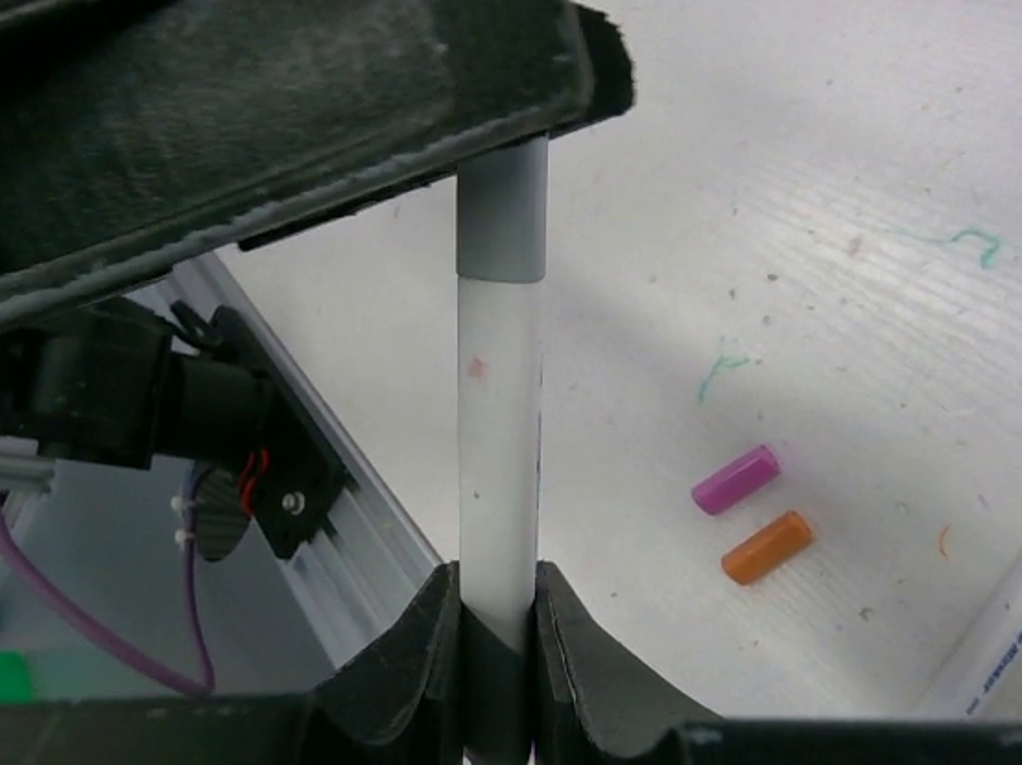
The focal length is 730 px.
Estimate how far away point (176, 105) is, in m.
0.069
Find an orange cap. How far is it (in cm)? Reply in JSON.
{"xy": [788, 535], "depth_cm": 24.3}
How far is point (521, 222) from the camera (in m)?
0.093
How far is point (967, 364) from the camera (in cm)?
22.2
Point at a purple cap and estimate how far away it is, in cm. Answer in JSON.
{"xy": [755, 469], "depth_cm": 25.4}
